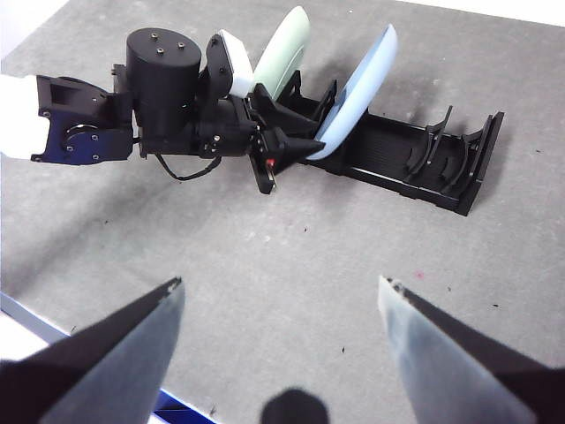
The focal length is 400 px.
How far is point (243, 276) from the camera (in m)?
0.527
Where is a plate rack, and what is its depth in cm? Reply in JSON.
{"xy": [415, 159], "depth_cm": 56.4}
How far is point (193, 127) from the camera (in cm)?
38.3
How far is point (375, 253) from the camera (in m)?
0.519
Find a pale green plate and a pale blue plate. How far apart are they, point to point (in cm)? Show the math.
Pale green plate: at (284, 49), depth: about 46.5 cm
Pale blue plate: at (357, 88), depth: about 44.2 cm
Offset in the image plane: about 9.7 cm
Depth offset = 46.5 - 44.2 = 2.3 cm
Total distance = sqrt(offset in the image plane^2 + depth offset^2) = sqrt(9.7^2 + 2.3^2) = 10.0 cm
